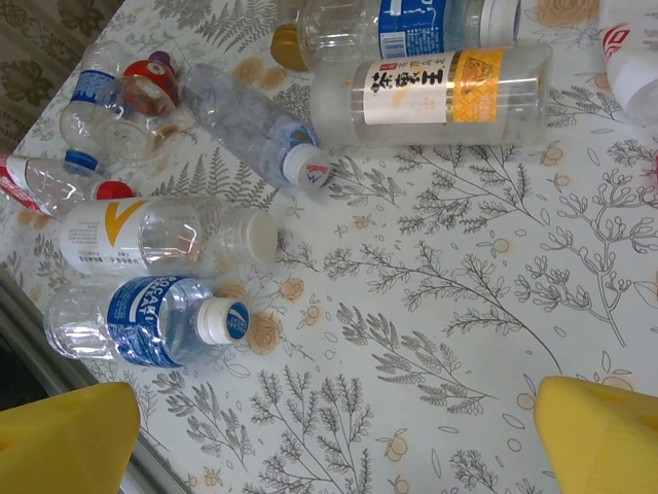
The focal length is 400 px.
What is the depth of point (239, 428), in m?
0.271
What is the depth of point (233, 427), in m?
0.273
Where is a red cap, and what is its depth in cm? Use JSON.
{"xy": [110, 189], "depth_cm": 38.8}
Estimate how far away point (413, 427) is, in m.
0.227
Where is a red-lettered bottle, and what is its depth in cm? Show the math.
Pixel: (48, 185)
Edge pixels: (57, 218), (69, 163)
Apparent size = √((69 − 57)² + (218 − 163)²) = 56 px
Physical size ≈ 6.0 cm
Depth = focal length × physical size / apparent size = 400 × 6.0 / 56 = 42.9 cm
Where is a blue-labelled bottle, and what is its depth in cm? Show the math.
Pixel: (156, 321)
Edge pixels: (147, 277), (147, 364)
Apparent size = 364 − 277 = 87 px
Physical size ≈ 5.9 cm
Depth = focal length × physical size / apparent size = 400 × 5.9 / 87 = 27.1 cm
